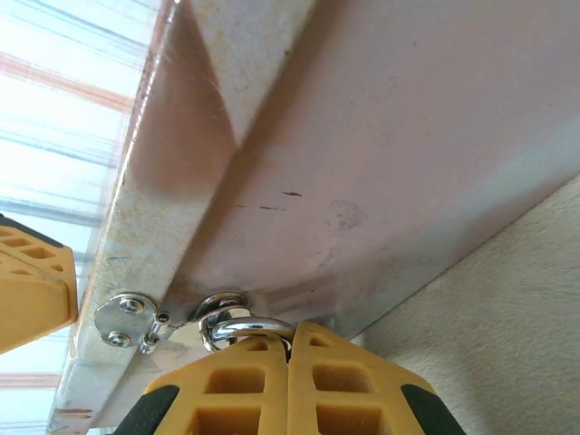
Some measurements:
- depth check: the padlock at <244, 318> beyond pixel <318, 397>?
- Yes.
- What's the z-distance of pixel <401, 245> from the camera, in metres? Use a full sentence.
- The estimated depth of pixel <401, 245> from the camera is 0.083 metres.
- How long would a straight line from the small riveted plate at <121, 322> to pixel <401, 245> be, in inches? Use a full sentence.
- The estimated distance from pixel <401, 245> to the small riveted plate at <121, 322> is 2.6 inches.
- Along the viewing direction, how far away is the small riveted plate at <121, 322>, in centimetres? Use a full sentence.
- The small riveted plate at <121, 322> has a depth from the camera of 8.1 centimetres.
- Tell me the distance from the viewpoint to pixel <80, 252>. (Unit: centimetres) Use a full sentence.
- Pixel <80, 252> appears at a camera distance of 65.0 centimetres.
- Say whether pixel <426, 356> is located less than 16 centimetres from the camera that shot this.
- Yes.
